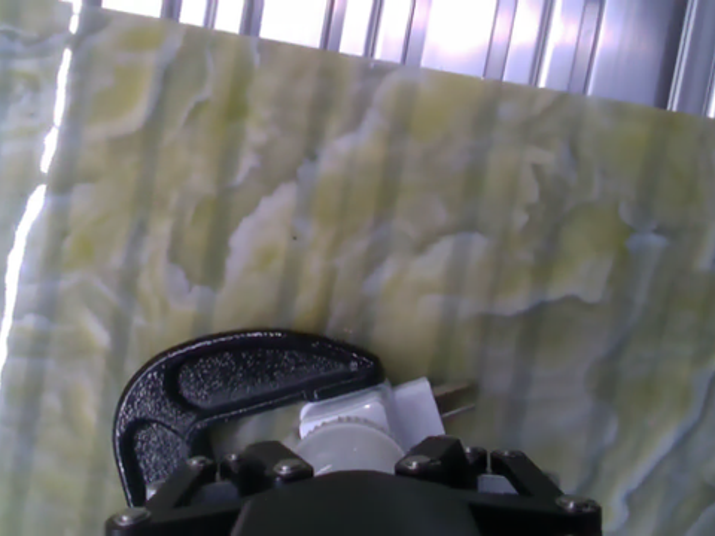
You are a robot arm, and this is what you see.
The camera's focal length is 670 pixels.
Depth of the surface at 255,365 from the viewer? (Unit: cm) -> 31.6
From this vantage point, how far off is the surface at 109,30? (Unit: cm) -> 32.9
Quick one: depth of the surface at 75,230? (Unit: cm) -> 33.6
